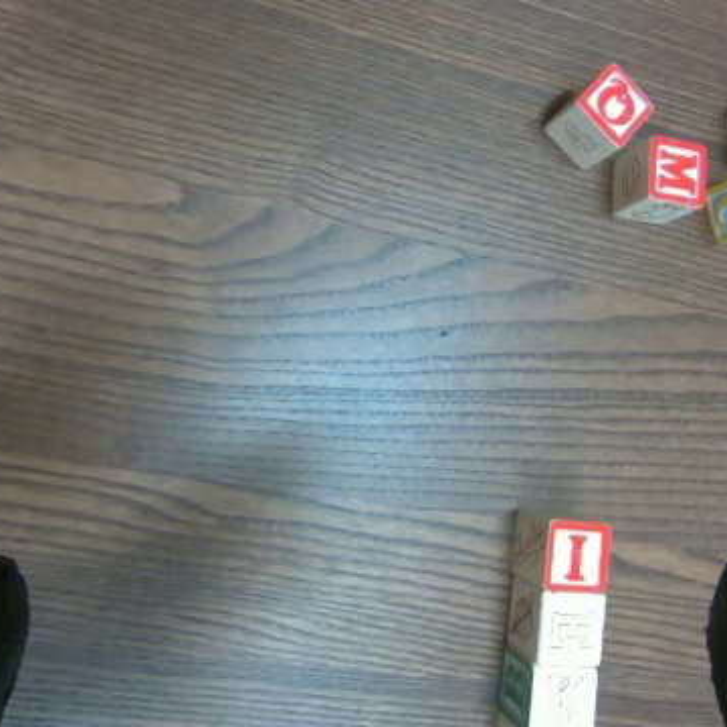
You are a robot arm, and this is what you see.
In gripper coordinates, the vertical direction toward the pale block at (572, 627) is down.
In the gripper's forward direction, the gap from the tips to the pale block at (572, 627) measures 0.128 m.
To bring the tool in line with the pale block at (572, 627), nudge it right.
